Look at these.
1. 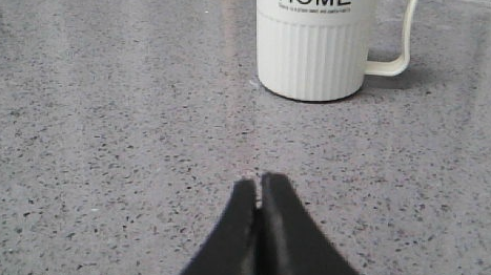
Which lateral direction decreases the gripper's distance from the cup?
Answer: right
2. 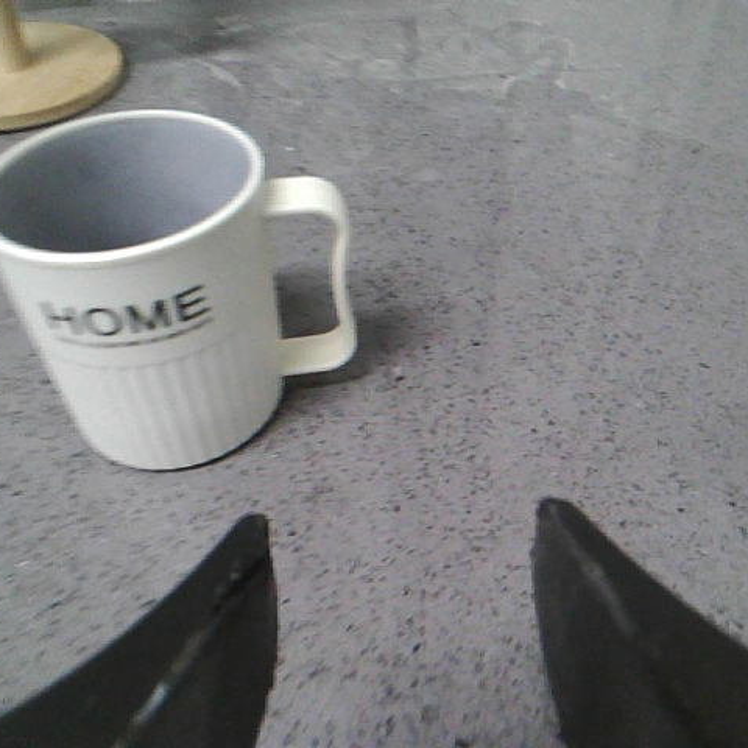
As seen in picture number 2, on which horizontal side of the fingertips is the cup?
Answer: left
